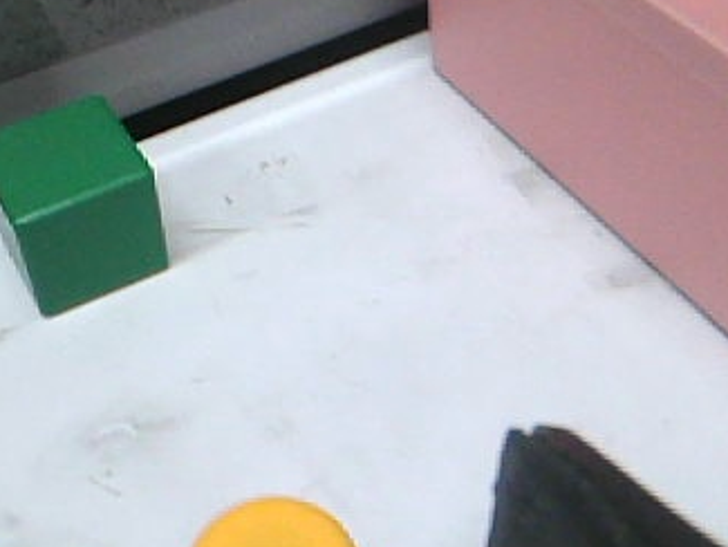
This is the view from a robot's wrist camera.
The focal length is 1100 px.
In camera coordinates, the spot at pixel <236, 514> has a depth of 242 millimetres.
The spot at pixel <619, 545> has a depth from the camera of 91 millimetres.
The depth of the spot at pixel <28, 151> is 359 millimetres.
